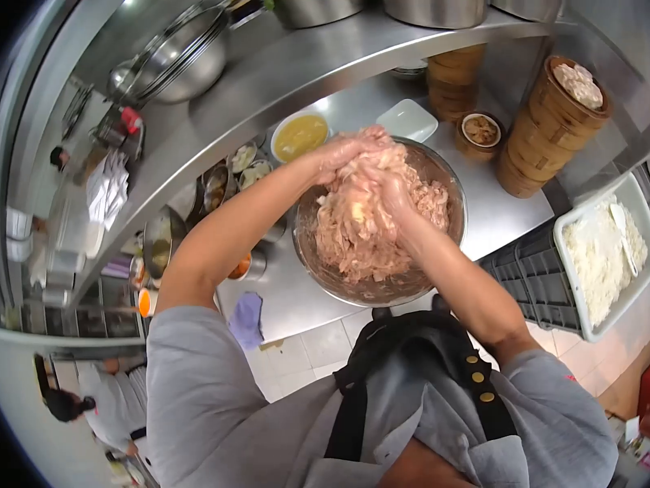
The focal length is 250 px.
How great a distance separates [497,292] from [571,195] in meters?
0.470

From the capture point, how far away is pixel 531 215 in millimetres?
507

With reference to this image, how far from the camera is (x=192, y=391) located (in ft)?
0.516

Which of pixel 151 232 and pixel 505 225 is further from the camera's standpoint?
pixel 151 232

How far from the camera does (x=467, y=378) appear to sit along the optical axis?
224 millimetres

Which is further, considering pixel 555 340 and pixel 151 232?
pixel 555 340

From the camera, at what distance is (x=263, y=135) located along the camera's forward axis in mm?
832

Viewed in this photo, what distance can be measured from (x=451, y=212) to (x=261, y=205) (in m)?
0.429

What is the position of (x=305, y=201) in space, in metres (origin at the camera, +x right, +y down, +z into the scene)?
(-0.046, -0.100, 0.594)

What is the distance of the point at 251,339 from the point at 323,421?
0.551m

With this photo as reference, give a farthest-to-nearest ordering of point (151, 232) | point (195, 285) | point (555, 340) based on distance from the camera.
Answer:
point (555, 340), point (151, 232), point (195, 285)

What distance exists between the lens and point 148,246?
0.617m

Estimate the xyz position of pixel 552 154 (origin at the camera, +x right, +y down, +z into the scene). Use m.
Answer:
(0.429, -0.170, 0.308)

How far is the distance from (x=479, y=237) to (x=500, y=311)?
379 mm

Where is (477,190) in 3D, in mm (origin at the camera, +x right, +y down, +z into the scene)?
(411, -144, 585)

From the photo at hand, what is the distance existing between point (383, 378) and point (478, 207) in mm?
537

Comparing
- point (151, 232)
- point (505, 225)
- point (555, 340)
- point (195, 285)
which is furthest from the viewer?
point (555, 340)

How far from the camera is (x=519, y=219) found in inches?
20.62

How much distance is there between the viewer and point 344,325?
1498 mm

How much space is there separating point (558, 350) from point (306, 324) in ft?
5.111

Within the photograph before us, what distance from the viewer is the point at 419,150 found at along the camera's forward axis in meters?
0.532

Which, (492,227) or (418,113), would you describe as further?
(418,113)

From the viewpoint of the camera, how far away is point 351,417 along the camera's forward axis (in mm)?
196
